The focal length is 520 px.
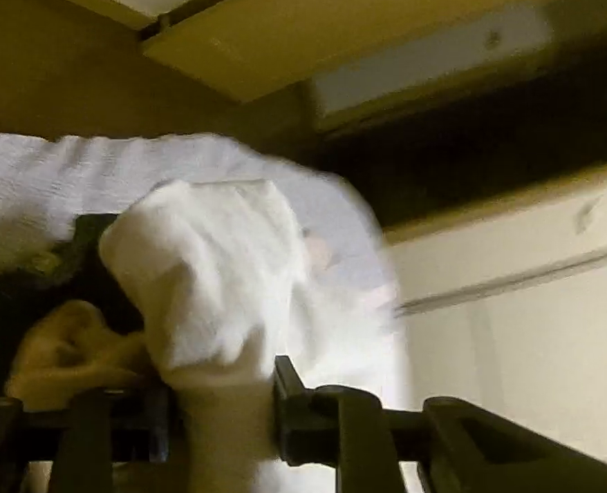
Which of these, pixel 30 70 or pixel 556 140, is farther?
pixel 556 140

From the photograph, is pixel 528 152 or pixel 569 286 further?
pixel 528 152

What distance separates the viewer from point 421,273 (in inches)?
80.30

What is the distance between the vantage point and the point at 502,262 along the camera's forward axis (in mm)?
1937

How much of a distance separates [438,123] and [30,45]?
2085 mm

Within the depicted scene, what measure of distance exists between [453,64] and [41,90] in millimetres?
2099

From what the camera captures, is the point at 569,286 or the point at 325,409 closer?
the point at 325,409

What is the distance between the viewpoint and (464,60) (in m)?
2.54

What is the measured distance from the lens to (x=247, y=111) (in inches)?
88.01

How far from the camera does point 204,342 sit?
11.3 centimetres

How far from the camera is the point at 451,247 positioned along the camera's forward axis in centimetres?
200.5

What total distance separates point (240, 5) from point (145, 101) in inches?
17.45

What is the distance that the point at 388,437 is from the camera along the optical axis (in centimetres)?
8.7

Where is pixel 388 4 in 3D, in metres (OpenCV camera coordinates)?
(0.323, -0.854, 1.689)

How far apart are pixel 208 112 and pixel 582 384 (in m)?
1.84

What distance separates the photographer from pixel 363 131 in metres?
2.83

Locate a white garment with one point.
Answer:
[211,277]

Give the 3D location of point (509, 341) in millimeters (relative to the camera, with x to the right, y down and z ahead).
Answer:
(827, 367, 1927)
